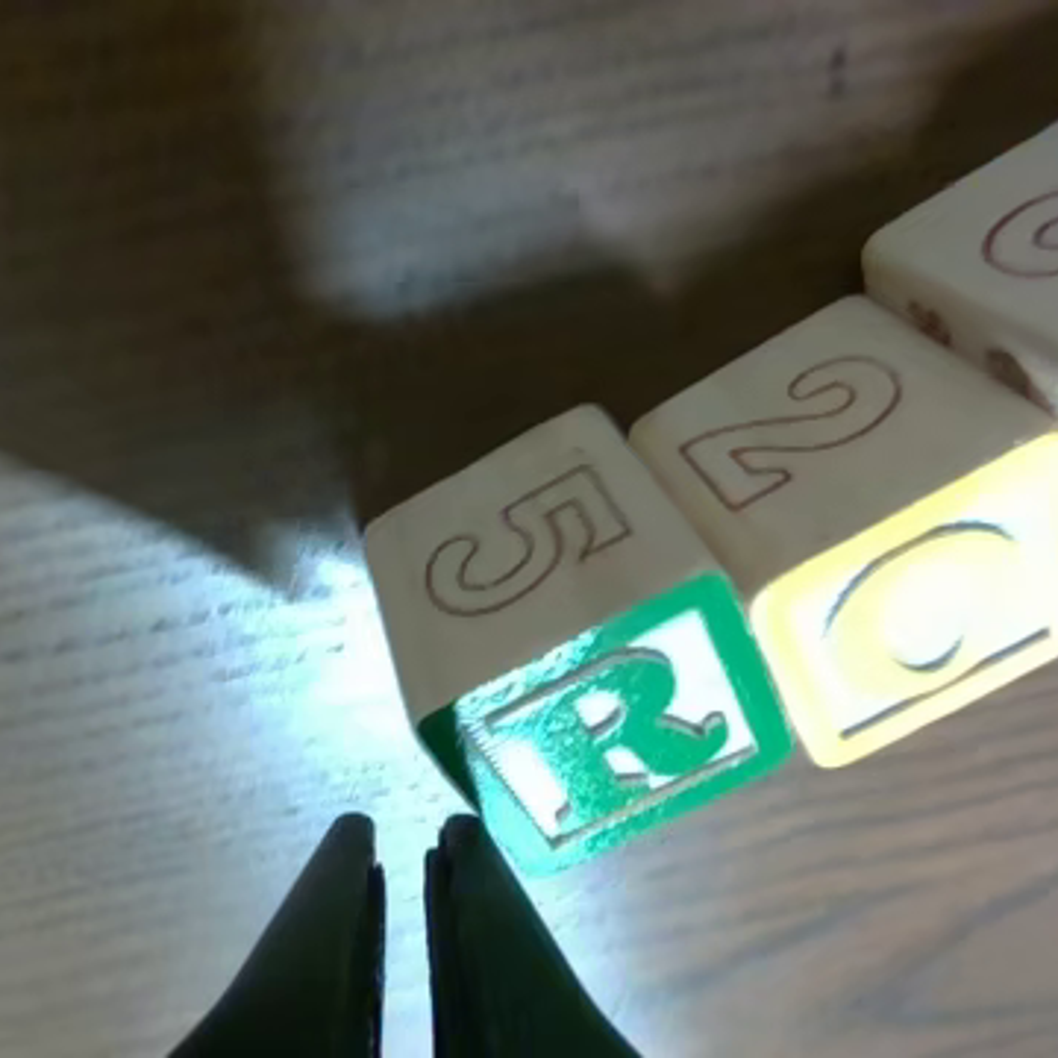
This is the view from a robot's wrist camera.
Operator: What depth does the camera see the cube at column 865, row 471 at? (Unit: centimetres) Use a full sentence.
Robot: The z-distance from the camera to the cube at column 865, row 471 is 8.3 centimeters.
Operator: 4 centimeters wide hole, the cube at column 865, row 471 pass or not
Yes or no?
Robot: Yes
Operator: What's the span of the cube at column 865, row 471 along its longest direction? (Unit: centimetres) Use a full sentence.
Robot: From one end to the other, the cube at column 865, row 471 is roughly 4.0 centimeters.
